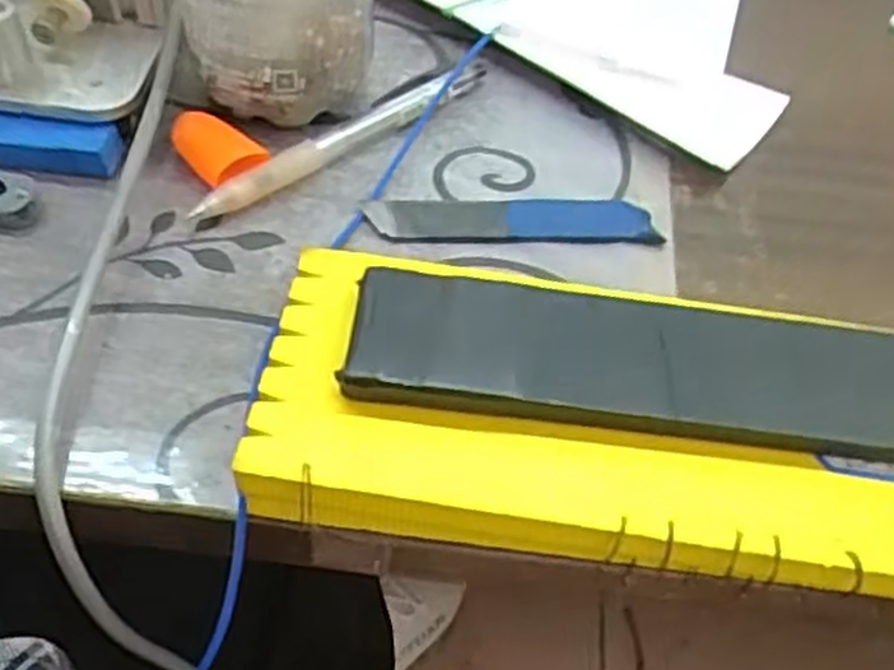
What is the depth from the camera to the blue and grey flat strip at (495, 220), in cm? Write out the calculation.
Edge pixels: (364, 218), (651, 222)
Physical size across the view ≈ 9.9 cm
Size in pixels = √((651 − 364)² + (222 − 218)²) = 287 px
Focal length ≈ 910 px
Distance from the camera = focal length × physical size ÷ size in pixels = 910 × 9.9 ÷ 287 = 31.4 cm
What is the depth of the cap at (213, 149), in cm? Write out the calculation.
Edge pixels: (180, 112), (241, 173)
Physical size across the view ≈ 3.0 cm
Size in pixels = √((241 − 180)² + (173 − 112)²) = 86 px
Distance from the camera = focal length × physical size ÷ size in pixels = 910 × 3.0 ÷ 86 = 31.7 cm
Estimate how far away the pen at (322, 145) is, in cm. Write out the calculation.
Edge pixels: (185, 219), (484, 67)
Physical size across the view ≈ 12.2 cm
Size in pixels = √((484 − 185)² + (219 − 67)²) = 335 px
Distance from the camera = focal length × physical size ÷ size in pixels = 910 × 12.2 ÷ 335 = 33.1 cm
